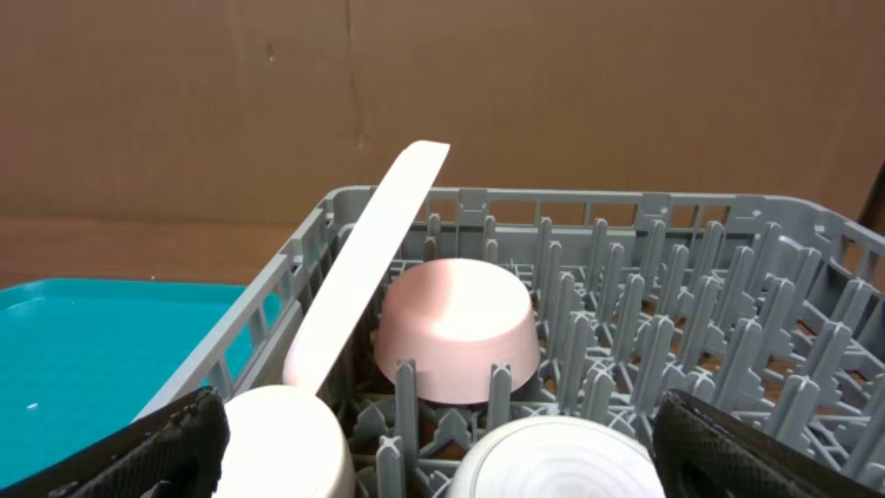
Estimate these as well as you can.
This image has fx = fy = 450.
Tell me how wide the pale pink bowl located at (457,311) is. Answer in a sentence. Answer: I'd put it at 100 mm.
Between the teal tray located at (100,336) and the pale pink bowl located at (457,311), which is further from where the shot was taken? Answer in a sentence. Answer: The teal tray is farther.
